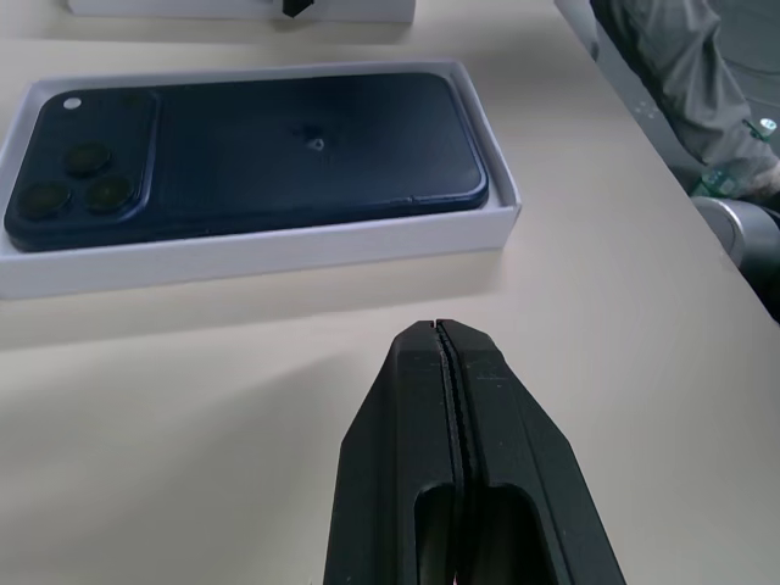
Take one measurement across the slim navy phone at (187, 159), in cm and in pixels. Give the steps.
Real size ≈ 14.6 cm
Edge pixels: (20, 175), (470, 133)
Size in pixels = √((470 - 20)² + (175 - 133)²) = 452 px
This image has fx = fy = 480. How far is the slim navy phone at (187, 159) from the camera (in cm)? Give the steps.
Distance = focal length · real size / size in pixels = 480 · 14.6 / 452 = 15.5 cm
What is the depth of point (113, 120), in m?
0.160
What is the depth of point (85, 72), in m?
0.190
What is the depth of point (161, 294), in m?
0.143
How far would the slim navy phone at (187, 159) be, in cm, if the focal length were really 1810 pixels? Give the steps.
Distance = focal length · real size / size in pixels = 1810 · 14.6 / 452 = 58.5 cm
